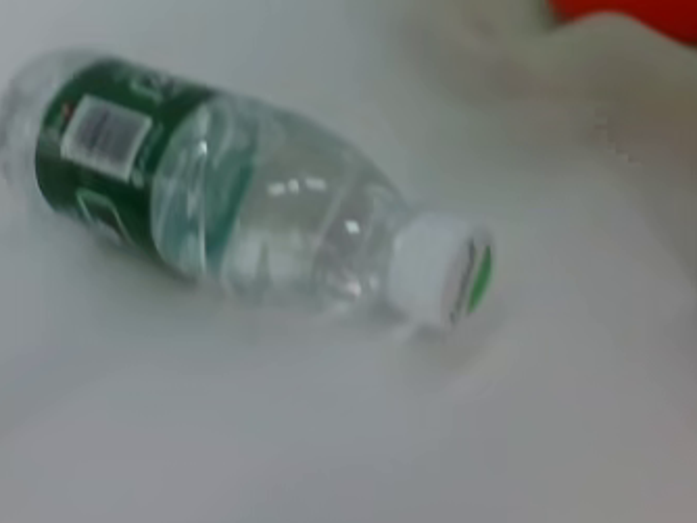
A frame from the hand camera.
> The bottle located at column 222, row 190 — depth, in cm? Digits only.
37.6
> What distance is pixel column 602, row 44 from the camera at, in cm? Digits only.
38.7
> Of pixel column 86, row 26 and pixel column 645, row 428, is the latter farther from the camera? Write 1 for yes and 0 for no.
0
